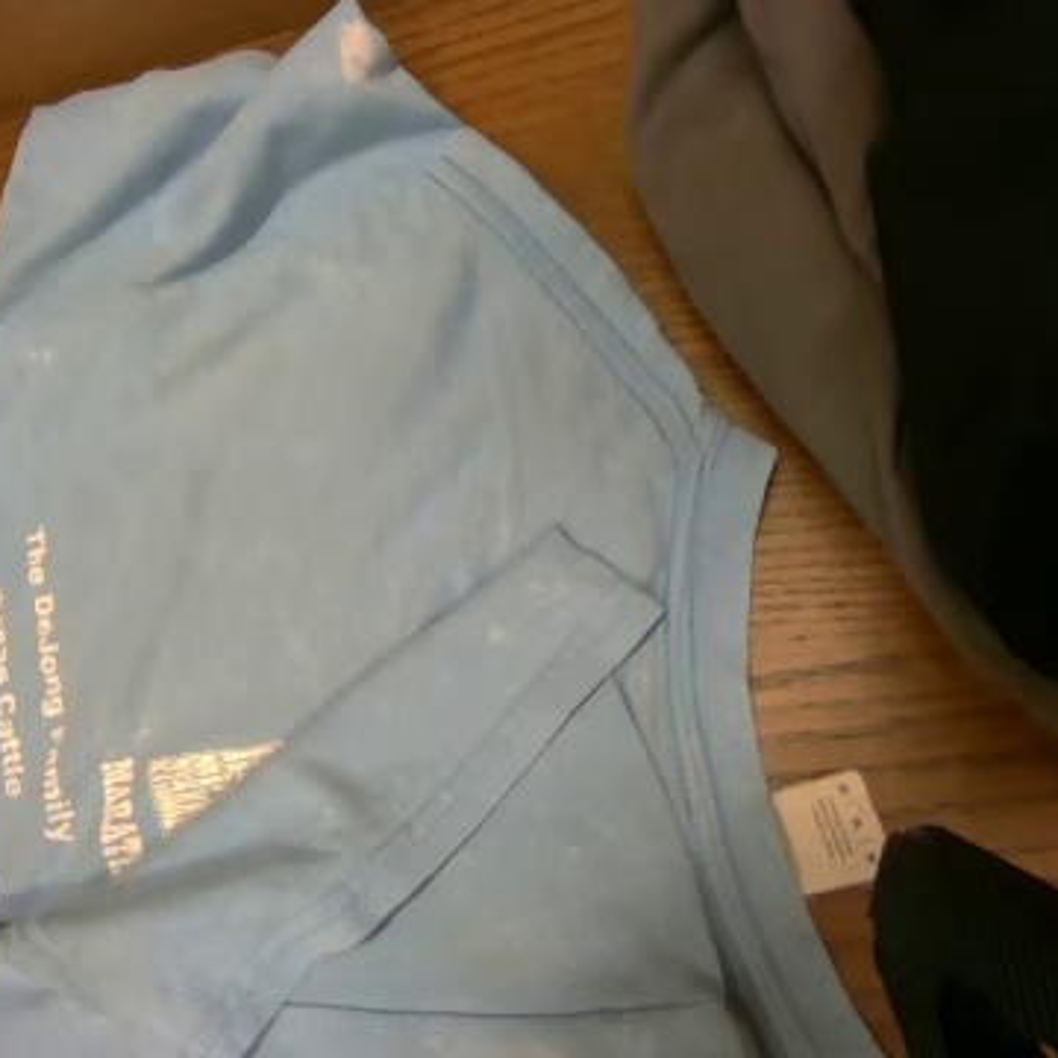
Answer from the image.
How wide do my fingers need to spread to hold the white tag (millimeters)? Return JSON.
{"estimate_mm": 23}
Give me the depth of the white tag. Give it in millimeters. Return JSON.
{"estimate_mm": 245}
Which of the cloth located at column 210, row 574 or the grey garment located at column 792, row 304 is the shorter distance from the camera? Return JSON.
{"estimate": "grey garment"}
